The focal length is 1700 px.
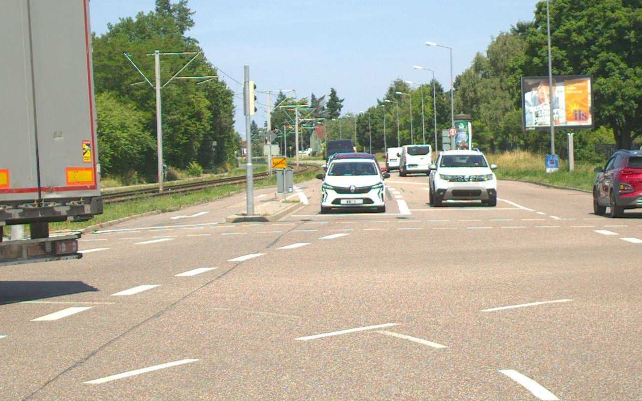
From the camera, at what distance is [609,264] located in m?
22.2

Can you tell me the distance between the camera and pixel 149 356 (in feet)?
42.6

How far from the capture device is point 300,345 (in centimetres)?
1362

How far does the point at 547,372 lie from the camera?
1171 centimetres

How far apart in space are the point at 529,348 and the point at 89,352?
11.3 feet

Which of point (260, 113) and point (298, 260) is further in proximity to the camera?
point (260, 113)

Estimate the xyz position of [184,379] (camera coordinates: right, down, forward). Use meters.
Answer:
(-0.92, 1.21, 11.53)

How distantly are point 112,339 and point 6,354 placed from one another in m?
1.11

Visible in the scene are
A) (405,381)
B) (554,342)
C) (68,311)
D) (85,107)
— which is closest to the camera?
(405,381)

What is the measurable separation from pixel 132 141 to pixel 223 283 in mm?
2283

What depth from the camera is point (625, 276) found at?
66.5ft

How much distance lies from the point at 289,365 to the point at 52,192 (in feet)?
20.5

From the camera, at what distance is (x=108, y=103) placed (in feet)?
62.2

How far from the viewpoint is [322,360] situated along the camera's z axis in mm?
12507

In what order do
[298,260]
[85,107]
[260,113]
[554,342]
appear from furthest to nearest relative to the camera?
[260,113], [298,260], [85,107], [554,342]

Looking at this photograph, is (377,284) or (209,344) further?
(377,284)

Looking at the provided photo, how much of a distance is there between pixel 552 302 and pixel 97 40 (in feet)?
19.2

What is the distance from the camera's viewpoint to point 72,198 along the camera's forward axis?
18.4 metres

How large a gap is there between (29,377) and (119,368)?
27.7 inches

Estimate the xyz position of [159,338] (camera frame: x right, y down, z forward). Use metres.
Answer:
(-1.34, 1.14, 14.13)

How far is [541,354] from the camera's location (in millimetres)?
12742

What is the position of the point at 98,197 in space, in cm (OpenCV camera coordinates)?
(-245, -3, 1870)

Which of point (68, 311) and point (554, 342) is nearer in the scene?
point (554, 342)
